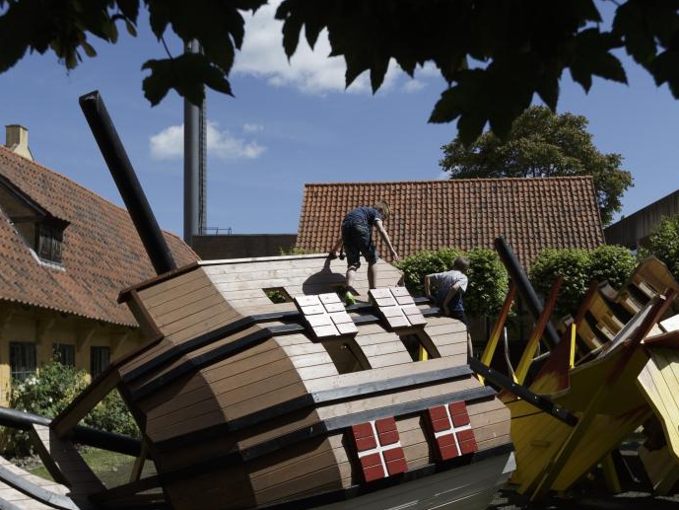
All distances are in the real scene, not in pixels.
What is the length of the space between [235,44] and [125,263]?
20349 mm

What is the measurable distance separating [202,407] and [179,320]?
0.89 meters

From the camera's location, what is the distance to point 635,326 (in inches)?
339

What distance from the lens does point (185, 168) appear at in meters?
34.0

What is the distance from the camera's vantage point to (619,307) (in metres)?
11.5

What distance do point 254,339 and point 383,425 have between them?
1.16 metres

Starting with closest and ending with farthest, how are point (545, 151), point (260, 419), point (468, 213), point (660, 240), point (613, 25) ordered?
point (613, 25)
point (260, 419)
point (660, 240)
point (468, 213)
point (545, 151)

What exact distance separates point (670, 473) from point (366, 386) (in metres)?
4.18

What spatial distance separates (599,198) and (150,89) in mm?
37872

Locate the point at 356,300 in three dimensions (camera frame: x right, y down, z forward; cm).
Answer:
(15, 40, 805)

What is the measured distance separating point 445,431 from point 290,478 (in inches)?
51.1

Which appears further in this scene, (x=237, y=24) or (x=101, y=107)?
(x=101, y=107)

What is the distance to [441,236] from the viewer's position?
26230 mm

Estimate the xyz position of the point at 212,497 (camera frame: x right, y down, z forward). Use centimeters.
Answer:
(-90, 172, 650)

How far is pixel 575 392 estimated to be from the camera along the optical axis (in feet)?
27.0

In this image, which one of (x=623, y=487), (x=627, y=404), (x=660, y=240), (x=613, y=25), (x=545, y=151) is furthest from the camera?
(x=545, y=151)

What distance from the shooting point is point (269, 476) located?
21.0 feet

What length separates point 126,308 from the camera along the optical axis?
2022 cm

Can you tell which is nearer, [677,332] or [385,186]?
[677,332]

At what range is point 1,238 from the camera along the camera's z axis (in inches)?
641

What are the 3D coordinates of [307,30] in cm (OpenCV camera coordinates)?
(-9, -68, 276)

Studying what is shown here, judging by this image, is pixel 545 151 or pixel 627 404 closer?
pixel 627 404

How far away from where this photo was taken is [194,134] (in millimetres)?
33750
